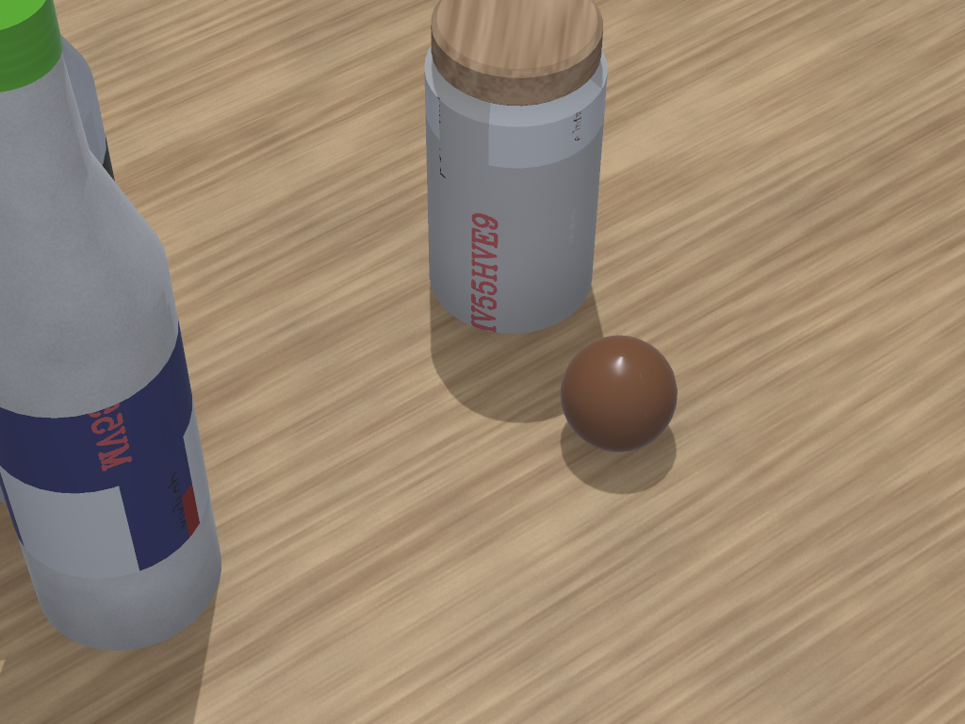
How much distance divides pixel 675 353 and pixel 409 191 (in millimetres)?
130

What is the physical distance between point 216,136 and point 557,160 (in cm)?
19.3

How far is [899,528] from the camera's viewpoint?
0.59 metres

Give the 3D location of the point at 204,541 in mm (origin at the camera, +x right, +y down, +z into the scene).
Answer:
(-86, 56, 549)

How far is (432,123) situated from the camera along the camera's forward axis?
588mm

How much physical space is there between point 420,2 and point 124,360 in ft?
1.17

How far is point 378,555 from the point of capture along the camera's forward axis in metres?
0.58

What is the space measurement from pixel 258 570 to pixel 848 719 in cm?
19.3

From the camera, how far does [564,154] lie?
0.58 metres

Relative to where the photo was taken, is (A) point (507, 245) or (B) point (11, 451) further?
(A) point (507, 245)

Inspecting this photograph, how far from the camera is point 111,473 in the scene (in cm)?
49.2

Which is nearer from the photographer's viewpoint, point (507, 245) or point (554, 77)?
point (554, 77)

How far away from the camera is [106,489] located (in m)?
0.50

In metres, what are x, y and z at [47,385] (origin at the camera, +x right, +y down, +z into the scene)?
(-0.113, 0.006, 0.461)

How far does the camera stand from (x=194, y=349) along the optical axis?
64.1 centimetres

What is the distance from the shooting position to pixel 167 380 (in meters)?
0.49

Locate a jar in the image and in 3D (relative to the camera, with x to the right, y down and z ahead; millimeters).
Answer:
(514, 158), at (10, -66, 576)

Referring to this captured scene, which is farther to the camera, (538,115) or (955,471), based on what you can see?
(955,471)
